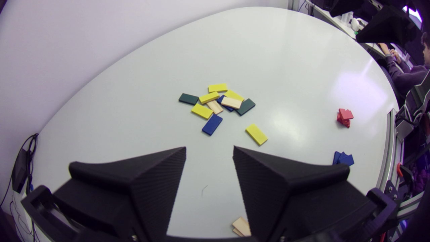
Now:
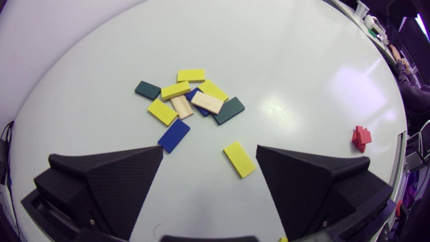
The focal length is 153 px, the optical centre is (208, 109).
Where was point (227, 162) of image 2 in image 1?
[249, 137]
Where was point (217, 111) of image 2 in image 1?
[238, 107]
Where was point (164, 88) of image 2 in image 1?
[201, 97]
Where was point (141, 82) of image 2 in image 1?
[183, 94]
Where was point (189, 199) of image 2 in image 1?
[227, 163]
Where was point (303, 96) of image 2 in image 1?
[294, 93]
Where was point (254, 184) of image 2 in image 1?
[268, 149]
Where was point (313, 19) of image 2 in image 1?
[301, 36]
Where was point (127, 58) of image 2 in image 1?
[165, 79]
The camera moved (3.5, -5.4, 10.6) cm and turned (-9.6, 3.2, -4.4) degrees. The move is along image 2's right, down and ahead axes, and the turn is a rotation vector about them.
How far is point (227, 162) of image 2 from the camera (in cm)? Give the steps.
Match in image 1: (249, 137)
Lens distortion: small
Without the rotation = (249, 137) rotated by (9.6, -3.2, 4.4) degrees = (238, 114)
Disparity in y = 114 − 162 = -48 px
Pixels from centre = 114 − 109 = 5 px
Depth = (focal length × move down − pixels from centre × move ahead) / disparity = (153 × (-5.4) − 5 × 10.6) / (-48) = (-826.2 − 53) / (-48) = -879.2 / (-48) = 18.3 cm
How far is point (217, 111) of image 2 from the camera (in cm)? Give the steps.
Match in image 1: (238, 107)
Lens distortion: small
Without the rotation = (238, 107) rotated by (9.6, -3.2, 4.4) degrees = (231, 83)
Disparity in y = 83 − 111 = -28 px
Pixels from centre = 83 − 109 = -26 px
Depth = (focal length × move down − pixels from centre × move ahead) / disparity = (153 × (-5.4) − (-26) × 10.6) / (-28) = (-826.2 − (-275.6)) / (-28) = -550.6 / (-28) = 19.7 cm
